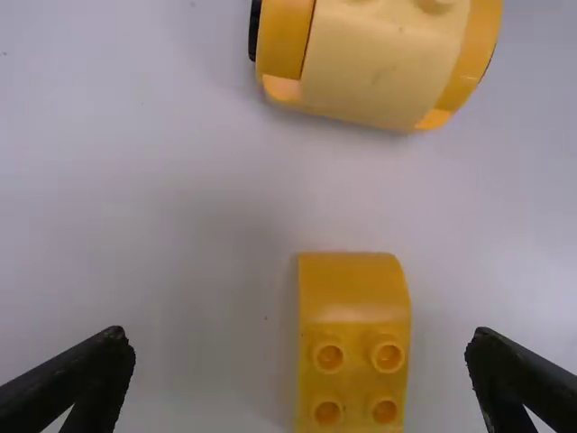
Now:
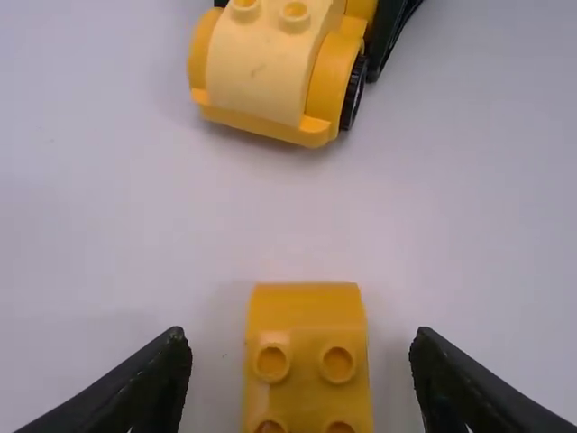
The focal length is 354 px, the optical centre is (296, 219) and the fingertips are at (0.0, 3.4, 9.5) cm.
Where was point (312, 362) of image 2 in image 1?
[364, 352]
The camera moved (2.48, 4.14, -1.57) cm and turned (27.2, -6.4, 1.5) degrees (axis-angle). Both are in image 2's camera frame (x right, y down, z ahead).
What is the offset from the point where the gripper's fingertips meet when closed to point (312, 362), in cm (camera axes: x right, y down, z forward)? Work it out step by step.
Match in image 1: (364, 352)
Lens distortion: small
With the camera's turn undone = (364, 352) rotated by (-27.2, 6.4, -1.5) degrees = (451, 617)
Shift in y = 617 - 362 = 255 px
Pixels from centre = 617 - 219 = 398 px
Depth = (focal length * move down - pixels from centre * move ahead) / shift = (354 * 4.14 - 398 * (-1.57)) / 255 = (1465.56 - (-624.86)) / 255 = 2090.42 / 255 = 8.2 cm
Right of the camera = (x - centre x) * depth / focal length = (312 - 296) * 8.2 / 354 = 0.4 cm
Down from the camera = (y - centre y) * depth / focal length = (362 - 219) * 8.2 / 354 = 3.3 cm
From the fingertips = (right, down, depth) - fingertips = (0.4, 3.3, 8.2) - (0.0, 3.4, 9.5) = (0.4, -0.1, -1.3) cm
Is that point where the fingertips would close? yes
